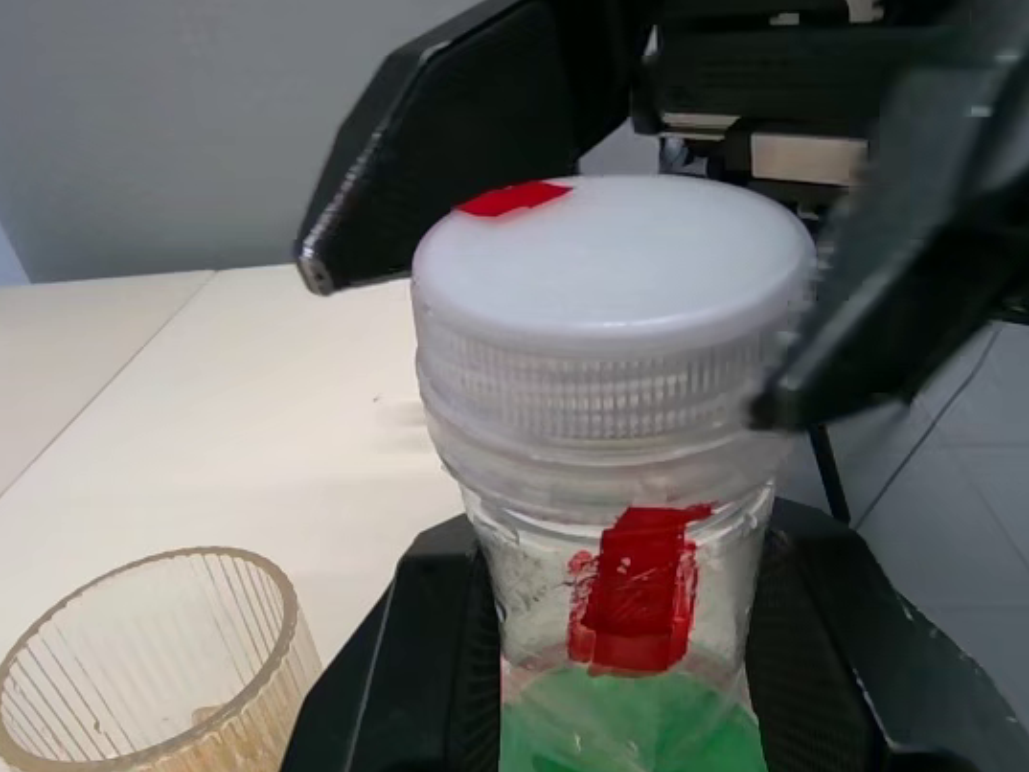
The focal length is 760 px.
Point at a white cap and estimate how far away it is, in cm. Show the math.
Pixel: (594, 309)
Opposite edges: (415, 319), (796, 305)
Size in pixels = sqrt((796 - 415)^2 + (319 - 305)^2) = 381 px
Physical size ≈ 3.2 cm
Depth = focal length * physical size / size in pixels = 760 * 3.2 / 381 = 6.4 cm
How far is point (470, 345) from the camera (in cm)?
6.1
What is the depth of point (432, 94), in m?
0.085
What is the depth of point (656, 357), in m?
0.057
